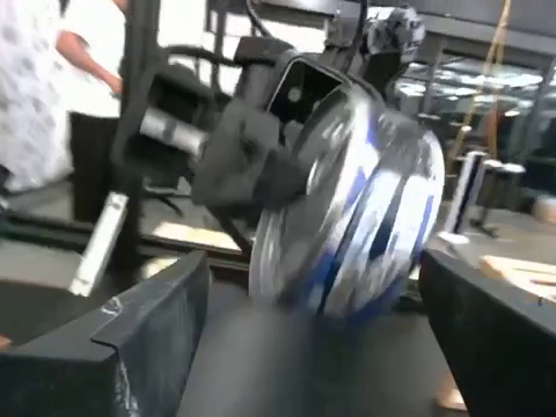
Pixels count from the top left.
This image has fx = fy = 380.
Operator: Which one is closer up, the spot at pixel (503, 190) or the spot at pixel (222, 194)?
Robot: spot at pixel (222, 194)
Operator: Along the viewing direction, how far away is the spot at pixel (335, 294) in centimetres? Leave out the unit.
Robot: 14.5
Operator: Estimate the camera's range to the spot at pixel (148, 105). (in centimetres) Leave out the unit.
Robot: 20.5
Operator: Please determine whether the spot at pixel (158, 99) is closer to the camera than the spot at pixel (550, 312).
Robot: no
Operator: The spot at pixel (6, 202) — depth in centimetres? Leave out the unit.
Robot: 60.4
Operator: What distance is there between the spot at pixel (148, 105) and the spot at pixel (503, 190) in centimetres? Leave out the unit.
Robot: 424.7
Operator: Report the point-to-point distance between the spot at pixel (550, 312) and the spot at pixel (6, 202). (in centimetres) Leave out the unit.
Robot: 72.1
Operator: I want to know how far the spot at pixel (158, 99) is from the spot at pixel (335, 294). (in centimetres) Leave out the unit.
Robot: 14.6
